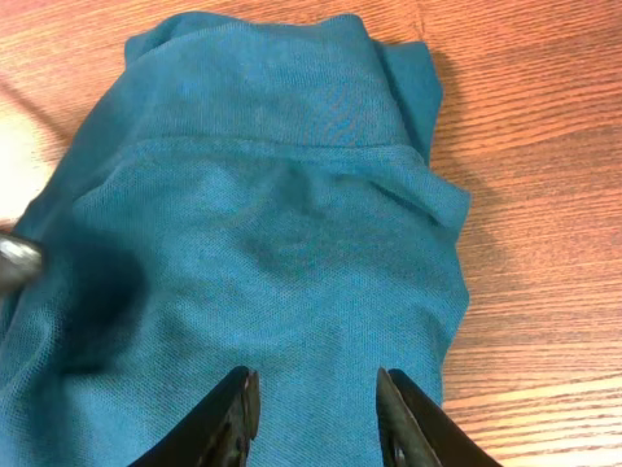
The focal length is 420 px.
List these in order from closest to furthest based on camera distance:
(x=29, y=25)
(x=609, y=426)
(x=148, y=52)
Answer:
(x=609, y=426)
(x=148, y=52)
(x=29, y=25)

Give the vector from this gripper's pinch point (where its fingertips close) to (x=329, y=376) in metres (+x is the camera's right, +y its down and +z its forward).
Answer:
(0.008, 0.034, 0.106)

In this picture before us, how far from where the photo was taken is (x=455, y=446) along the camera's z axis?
0.059m

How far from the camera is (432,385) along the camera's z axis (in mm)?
191

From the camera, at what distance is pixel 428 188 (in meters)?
0.197

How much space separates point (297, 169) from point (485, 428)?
0.523 feet

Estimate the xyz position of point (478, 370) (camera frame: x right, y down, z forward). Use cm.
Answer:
(8.4, 6.8, 20.8)

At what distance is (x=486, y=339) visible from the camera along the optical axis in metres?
0.209

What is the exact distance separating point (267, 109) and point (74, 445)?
192mm

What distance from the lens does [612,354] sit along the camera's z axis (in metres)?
0.199

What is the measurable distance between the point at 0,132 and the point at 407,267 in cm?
26.0

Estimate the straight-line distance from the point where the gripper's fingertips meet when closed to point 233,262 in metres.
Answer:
0.120

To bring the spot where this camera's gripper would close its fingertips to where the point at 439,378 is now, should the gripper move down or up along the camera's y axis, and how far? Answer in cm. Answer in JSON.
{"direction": "down", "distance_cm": 3.3}

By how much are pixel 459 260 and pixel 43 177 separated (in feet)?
0.808

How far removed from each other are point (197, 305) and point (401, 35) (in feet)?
0.588

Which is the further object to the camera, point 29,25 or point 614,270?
point 29,25

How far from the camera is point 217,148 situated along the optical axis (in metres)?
0.215

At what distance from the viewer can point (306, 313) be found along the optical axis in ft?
0.665

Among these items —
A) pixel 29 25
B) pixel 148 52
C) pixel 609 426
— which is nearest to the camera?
pixel 609 426

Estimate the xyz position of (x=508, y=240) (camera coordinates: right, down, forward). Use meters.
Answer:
(0.100, 0.004, 0.211)

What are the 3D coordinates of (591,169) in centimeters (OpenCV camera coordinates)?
(14.1, -3.2, 20.7)

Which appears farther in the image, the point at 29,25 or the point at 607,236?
the point at 29,25

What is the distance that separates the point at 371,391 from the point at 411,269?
2.37 inches

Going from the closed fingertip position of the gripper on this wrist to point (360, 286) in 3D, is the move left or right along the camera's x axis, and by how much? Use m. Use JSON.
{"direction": "right", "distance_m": 0.022}

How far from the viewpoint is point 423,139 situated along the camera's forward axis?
0.212 metres

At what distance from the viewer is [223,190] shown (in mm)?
213

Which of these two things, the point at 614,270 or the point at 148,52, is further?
the point at 148,52
